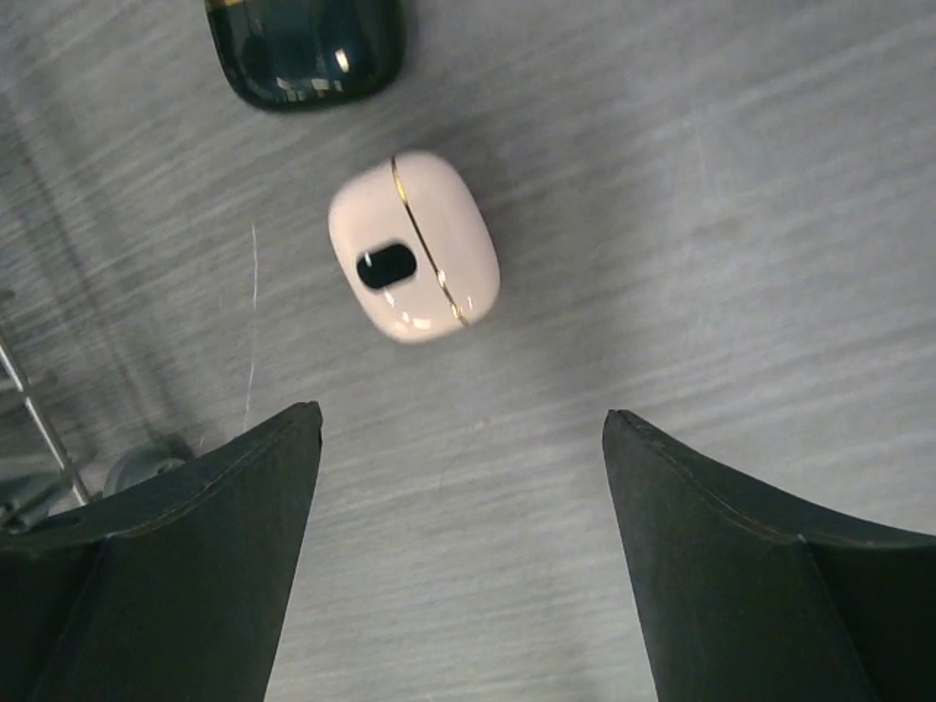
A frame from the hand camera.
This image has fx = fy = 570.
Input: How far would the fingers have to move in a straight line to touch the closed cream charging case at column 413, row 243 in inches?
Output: 2.1 in
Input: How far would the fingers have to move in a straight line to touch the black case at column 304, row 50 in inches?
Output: 4.1 in
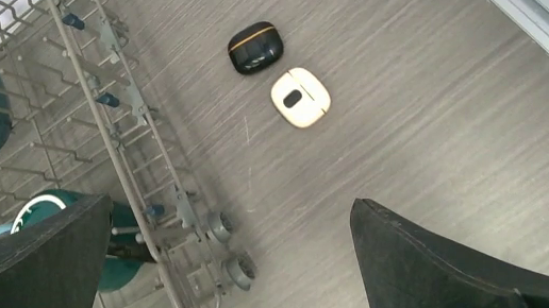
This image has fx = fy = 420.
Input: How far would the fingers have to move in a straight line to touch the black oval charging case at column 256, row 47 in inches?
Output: 10.9 in
